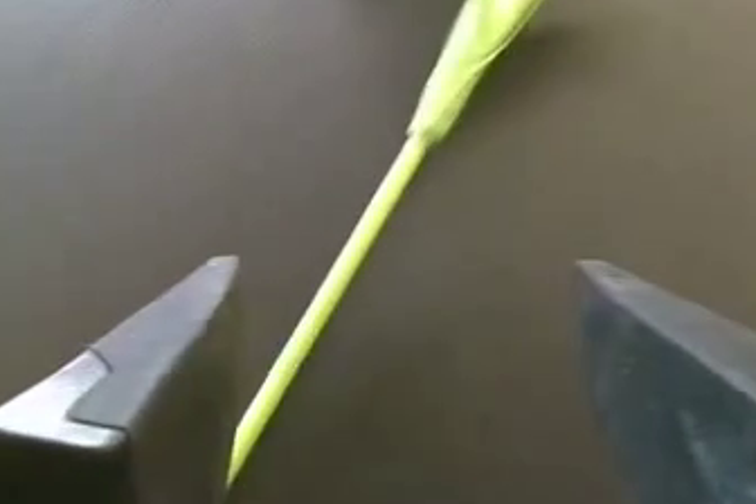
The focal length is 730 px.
The leaf @ (x=406, y=167): how far in front of the fingers, along the direction the hand points?
Answer:
The leaf @ (x=406, y=167) is 5.9 cm ahead.
How far laterally do the gripper fingers have to travel to be aligned with the leaf @ (x=406, y=167)?
Answer:
Just about 0.2 cm left.
